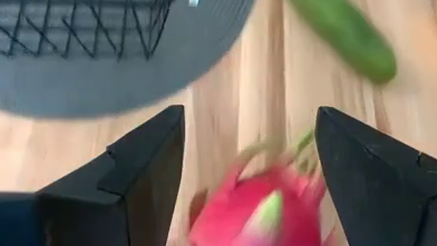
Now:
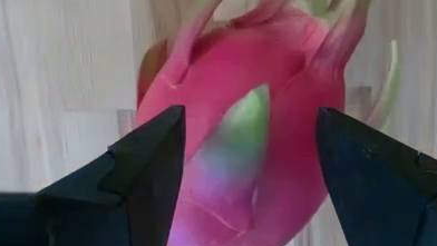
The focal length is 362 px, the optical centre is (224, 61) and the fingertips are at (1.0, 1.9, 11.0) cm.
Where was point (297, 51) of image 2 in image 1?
[292, 190]
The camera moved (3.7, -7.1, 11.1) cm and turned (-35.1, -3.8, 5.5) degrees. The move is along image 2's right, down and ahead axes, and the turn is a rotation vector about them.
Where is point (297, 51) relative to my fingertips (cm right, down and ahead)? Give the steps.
Match in image 1: (292, 190)
Lens distortion: small
With the camera's turn undone = (292, 190) rotated by (35.1, 3.8, -5.5) degrees = (318, -47)
Shift in y = -47 − 51 = -98 px
Pixels from centre = -47 − 61 = -108 px
Depth = (focal length × move down − pixels from centre × move ahead) ÷ shift = (362 × (-7.1) − (-108) × 11.1) ÷ (-98) = (-2570.2 − (-1198.8)) ÷ (-98) = -1371.4 ÷ (-98) = 14.0 cm
Right of the camera = (x − centre x) × depth ÷ focal length = (297 − 224) × 14.0 ÷ 362 = 2.8 cm
Down from the camera = (y − centre y) × depth ÷ focal length = (51 − 61) × 14.0 ÷ 362 = -0.4 cm
From the fingertips = (right, down, depth) − fingertips = (2.8, -0.4, 14.0) − (1.0, 1.9, 11.0) = (1.8, -2.3, 3.0) cm
Between the fingers? no
